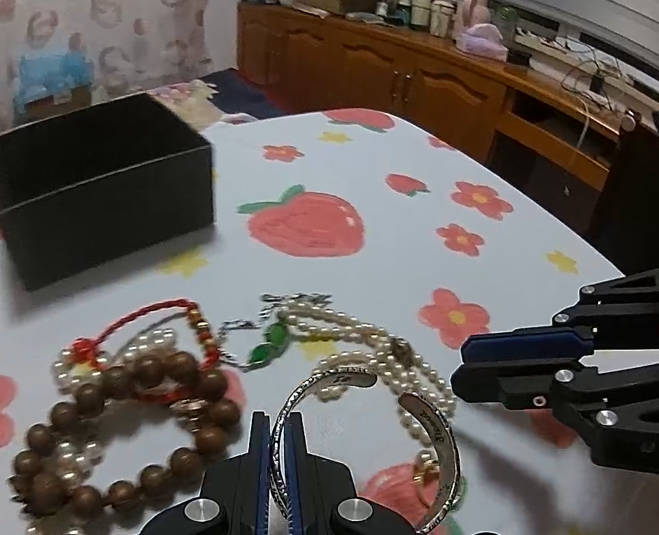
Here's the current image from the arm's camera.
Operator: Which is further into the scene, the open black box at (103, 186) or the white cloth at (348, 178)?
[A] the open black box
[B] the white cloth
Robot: B
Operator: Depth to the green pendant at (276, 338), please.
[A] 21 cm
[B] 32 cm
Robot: A
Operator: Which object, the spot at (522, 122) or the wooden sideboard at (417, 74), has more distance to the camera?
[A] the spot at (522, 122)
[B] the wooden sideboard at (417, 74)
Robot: B
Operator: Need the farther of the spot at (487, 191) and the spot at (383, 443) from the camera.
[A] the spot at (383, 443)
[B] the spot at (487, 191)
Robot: B
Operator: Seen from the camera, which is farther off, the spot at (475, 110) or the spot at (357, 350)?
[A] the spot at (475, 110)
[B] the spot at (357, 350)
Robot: A
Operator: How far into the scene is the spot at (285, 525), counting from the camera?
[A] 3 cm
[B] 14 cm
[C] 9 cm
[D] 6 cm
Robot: B
